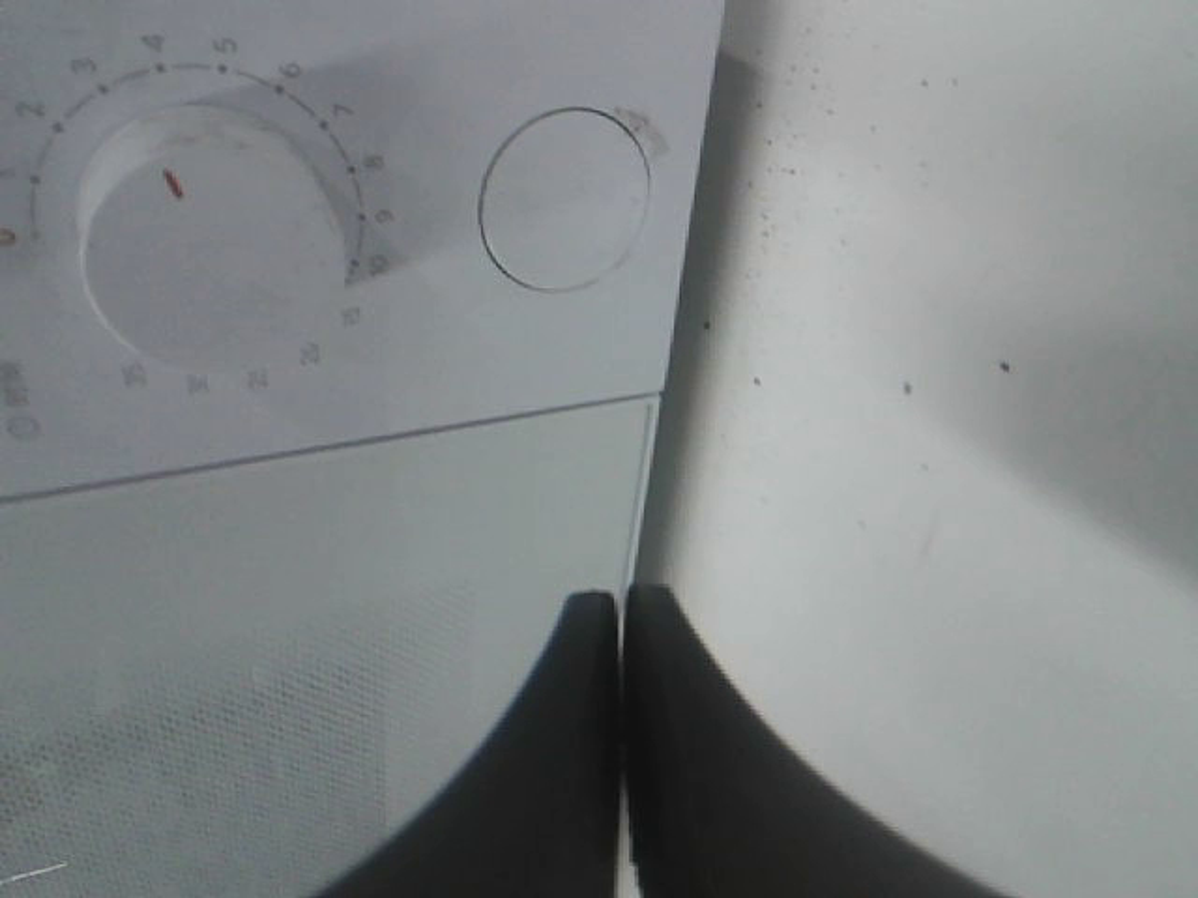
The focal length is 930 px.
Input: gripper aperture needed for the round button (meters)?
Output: Looks like 0.032 m.
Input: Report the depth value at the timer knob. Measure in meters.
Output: Roughly 0.134 m.
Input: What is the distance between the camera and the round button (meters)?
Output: The camera is 0.171 m from the round button.
